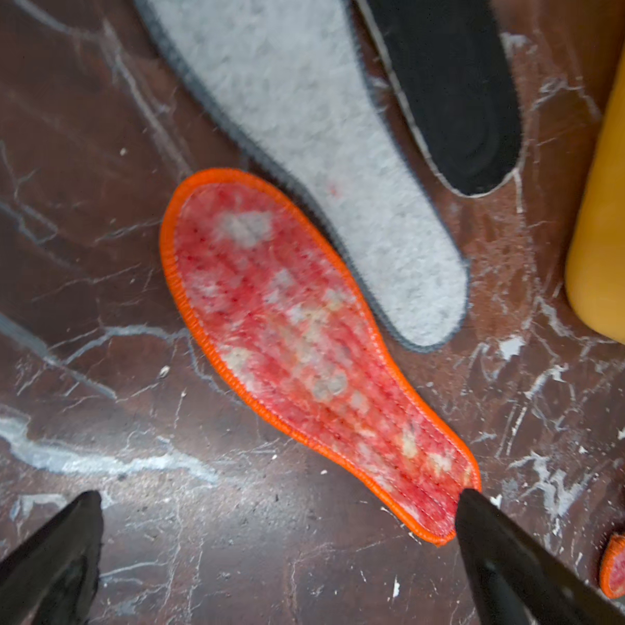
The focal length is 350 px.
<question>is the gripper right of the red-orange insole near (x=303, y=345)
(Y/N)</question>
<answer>N</answer>
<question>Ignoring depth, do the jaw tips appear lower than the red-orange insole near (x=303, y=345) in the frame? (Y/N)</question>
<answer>Y</answer>
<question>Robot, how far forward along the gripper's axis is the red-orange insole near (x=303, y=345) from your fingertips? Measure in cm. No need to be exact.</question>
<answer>8 cm</answer>
